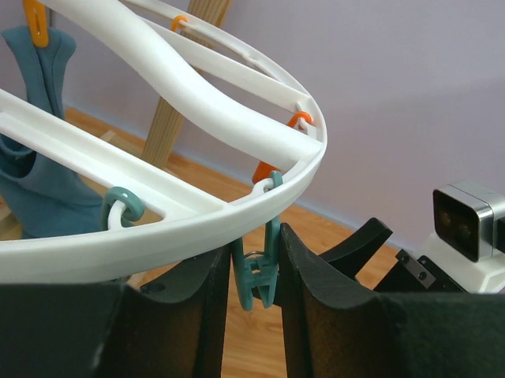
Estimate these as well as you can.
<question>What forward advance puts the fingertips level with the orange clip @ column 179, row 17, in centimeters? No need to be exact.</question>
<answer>16 cm.</answer>
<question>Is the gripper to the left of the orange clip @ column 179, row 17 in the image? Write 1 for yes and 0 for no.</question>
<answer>0</answer>
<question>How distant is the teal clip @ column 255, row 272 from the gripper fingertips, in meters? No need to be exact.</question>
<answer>0.02 m.</answer>
